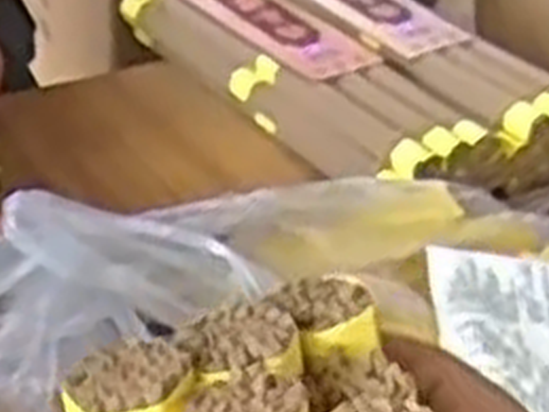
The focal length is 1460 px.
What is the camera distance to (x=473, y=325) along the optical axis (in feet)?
2.24

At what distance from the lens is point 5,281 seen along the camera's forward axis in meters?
0.69

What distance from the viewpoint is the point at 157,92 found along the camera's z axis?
99.1 centimetres

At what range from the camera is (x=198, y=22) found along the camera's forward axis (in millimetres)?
995

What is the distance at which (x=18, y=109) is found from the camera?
3.206 feet

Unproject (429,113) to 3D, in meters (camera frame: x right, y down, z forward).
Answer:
(0.095, -0.057, 0.888)

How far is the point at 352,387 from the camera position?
10.35 inches

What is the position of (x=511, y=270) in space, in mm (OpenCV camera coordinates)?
(119, 33, 726)

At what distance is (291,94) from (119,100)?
0.421 feet

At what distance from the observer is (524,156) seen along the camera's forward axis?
0.89 metres

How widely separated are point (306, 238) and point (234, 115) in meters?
0.27

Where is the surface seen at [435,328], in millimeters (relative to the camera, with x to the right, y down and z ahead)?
(77, 58, 691)

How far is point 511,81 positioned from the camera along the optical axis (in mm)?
914

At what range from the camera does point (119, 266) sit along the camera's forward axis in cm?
66.1
